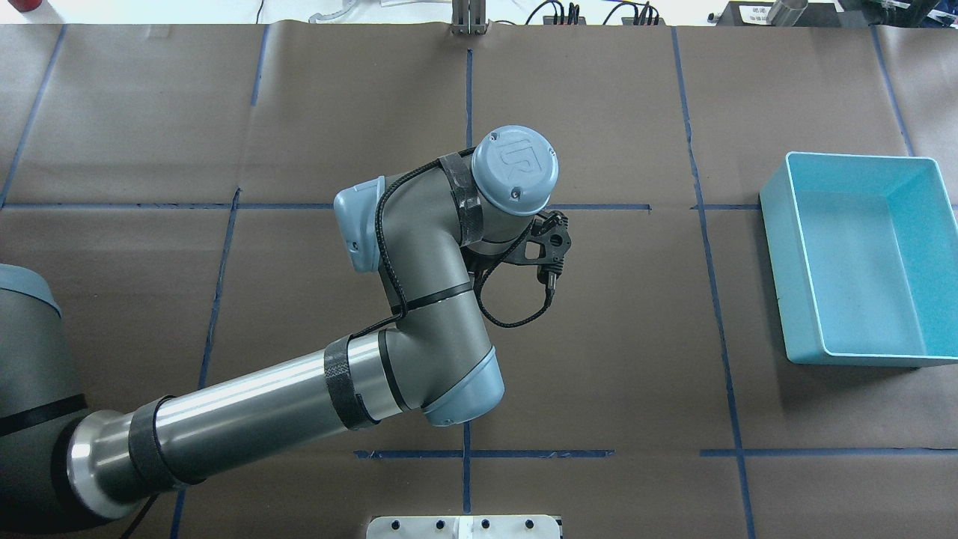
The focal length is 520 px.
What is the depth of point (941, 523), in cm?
73.4
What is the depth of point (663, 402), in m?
0.79
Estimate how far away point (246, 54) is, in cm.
101.1
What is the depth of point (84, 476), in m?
0.42
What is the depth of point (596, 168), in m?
0.93
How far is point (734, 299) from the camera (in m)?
0.85
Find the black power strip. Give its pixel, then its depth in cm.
(547, 13), 118.3 cm
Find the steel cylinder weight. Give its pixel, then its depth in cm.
(783, 13), 107.6 cm
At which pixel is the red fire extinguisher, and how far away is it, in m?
(21, 5), 1.160 m
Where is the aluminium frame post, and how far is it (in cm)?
(468, 17), 99.2 cm
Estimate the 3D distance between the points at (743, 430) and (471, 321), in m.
0.55
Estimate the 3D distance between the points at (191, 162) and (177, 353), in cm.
34.6
